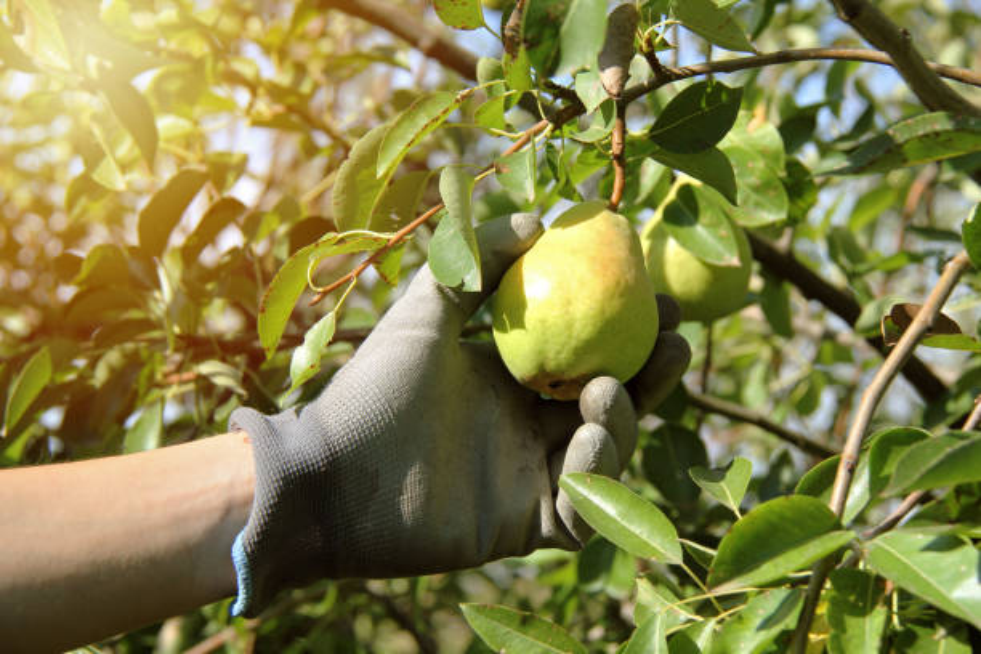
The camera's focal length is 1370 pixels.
For the small unripe fruit versus the glove cuff, the deeper object is the small unripe fruit.
A ruler laid along the glove cuff would read about 7.9 centimeters.
The width across the yellow-green pear at <577, 305> works out to 6.7 centimeters.
To grasp the small unripe fruit, the gripper must open about 5.7 centimeters.
